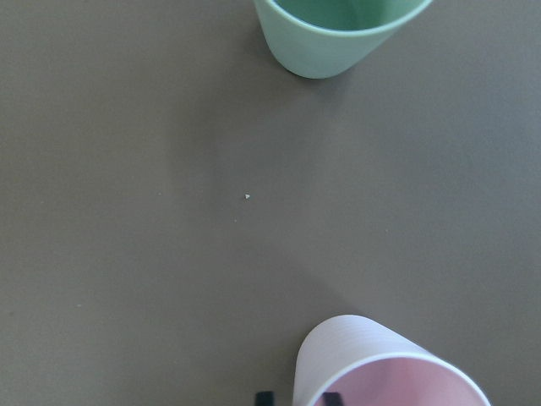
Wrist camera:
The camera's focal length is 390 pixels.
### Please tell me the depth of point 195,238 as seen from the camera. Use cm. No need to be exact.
It's about 21 cm away.

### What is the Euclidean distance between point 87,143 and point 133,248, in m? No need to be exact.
Close to 0.06 m.

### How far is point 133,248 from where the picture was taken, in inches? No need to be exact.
Roughly 8 in.

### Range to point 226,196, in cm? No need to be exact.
Somewhere near 21 cm.

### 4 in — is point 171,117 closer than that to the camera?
no

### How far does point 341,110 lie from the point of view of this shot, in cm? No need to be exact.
Looks like 22 cm.

